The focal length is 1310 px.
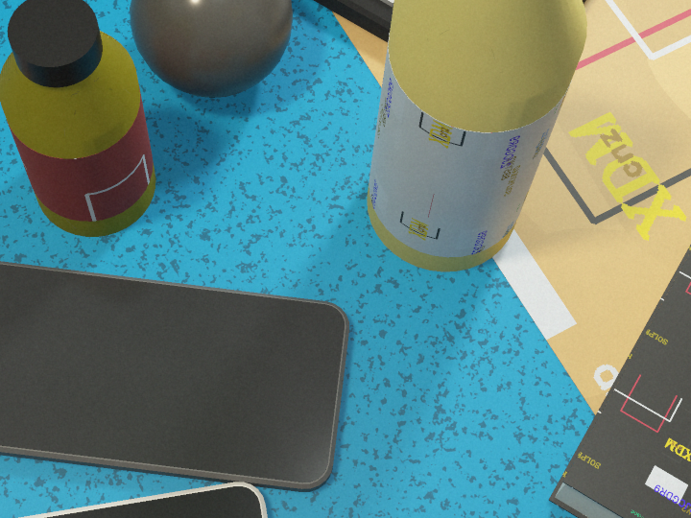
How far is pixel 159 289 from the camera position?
0.515m

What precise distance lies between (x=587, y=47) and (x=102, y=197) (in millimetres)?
227

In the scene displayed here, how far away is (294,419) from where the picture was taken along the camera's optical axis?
49.6cm

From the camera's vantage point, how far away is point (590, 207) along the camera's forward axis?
21.54 inches

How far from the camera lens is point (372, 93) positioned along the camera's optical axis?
56.5cm

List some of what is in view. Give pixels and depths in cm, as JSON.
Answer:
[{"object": "bottle", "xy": [77, 117], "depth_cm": 45.4}, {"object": "ball", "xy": [211, 23], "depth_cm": 50.5}]

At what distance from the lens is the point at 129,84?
0.466 meters

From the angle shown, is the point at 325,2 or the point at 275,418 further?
the point at 325,2

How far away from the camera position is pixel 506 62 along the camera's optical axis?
0.399 m

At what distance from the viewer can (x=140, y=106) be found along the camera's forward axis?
482 mm

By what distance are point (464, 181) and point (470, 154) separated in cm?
2.0

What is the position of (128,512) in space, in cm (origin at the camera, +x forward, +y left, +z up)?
(47.9, 8.0, -9.3)

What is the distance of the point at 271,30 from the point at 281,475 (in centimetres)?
17.5

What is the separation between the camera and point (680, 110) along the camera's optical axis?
0.568 meters

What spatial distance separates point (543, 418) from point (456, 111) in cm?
14.9

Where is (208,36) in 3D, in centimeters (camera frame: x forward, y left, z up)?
(50.7, 5.3, 8.6)

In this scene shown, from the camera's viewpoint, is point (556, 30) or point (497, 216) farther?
point (497, 216)
